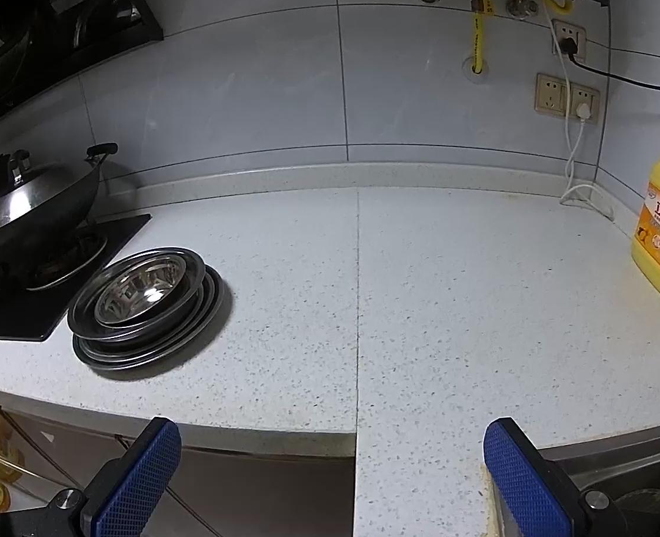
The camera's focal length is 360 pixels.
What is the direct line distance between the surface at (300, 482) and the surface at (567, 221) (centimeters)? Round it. 66 centimeters
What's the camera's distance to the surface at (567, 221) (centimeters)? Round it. 60 centimeters
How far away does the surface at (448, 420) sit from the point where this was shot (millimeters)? 275 millimeters
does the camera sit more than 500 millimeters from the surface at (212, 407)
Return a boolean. False
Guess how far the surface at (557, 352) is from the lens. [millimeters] 327 millimeters
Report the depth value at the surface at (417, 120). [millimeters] 679 millimeters
